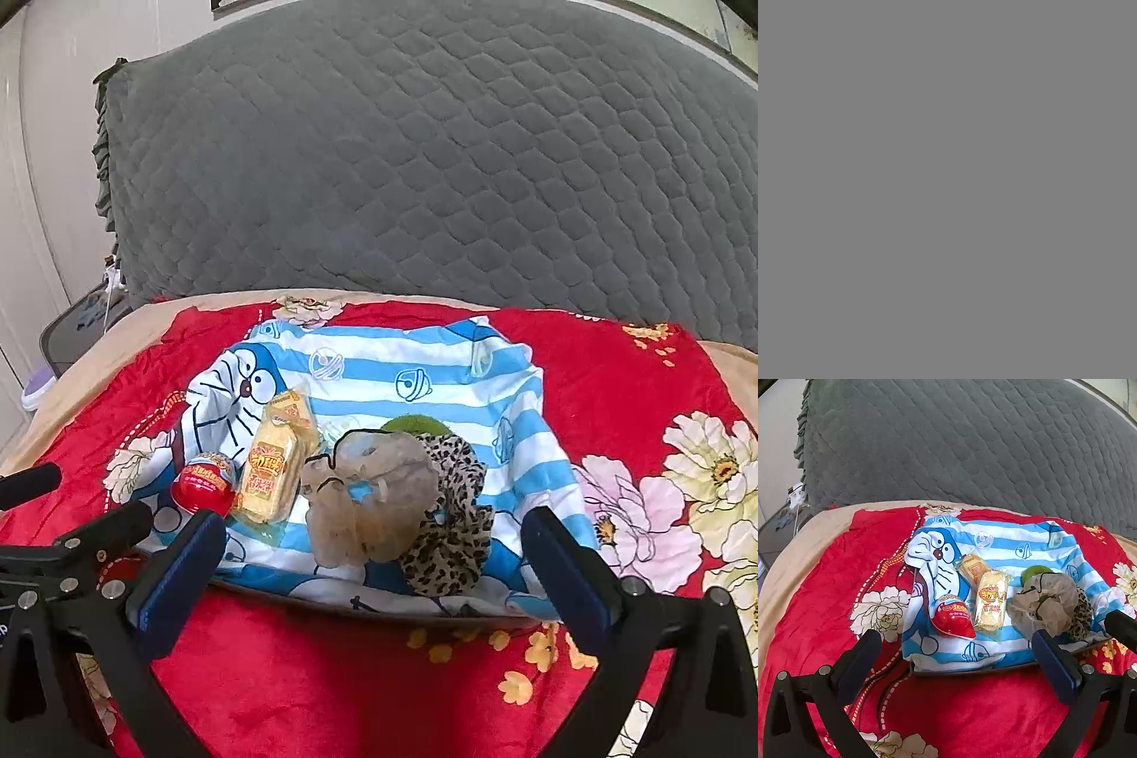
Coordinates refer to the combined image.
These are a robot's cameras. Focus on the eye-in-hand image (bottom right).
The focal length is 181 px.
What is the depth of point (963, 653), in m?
0.208
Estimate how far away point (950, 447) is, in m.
0.408
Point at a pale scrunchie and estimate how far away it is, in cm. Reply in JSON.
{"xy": [1045, 601], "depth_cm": 20.2}
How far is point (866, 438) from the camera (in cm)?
35.4
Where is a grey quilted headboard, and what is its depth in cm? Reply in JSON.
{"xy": [975, 442], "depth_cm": 40.1}
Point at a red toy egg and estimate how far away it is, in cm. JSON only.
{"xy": [954, 619], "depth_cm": 20.2}
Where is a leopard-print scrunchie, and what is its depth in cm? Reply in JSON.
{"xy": [1083, 612], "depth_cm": 22.3}
